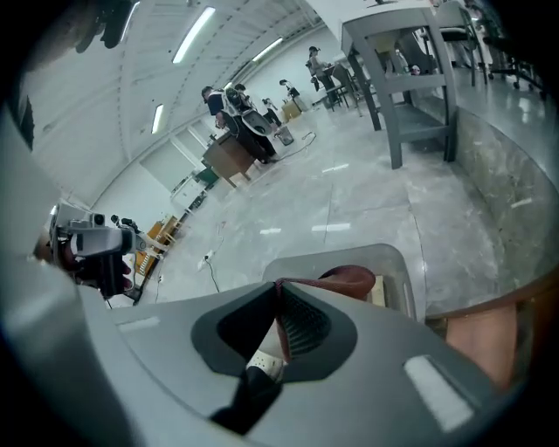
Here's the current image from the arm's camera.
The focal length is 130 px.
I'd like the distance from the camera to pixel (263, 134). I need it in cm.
165.7cm.
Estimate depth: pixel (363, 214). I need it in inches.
22.1in.
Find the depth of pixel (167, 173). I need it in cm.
362.1cm.
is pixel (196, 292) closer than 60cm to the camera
Nope.
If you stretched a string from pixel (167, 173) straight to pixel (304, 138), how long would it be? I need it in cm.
462.2cm.
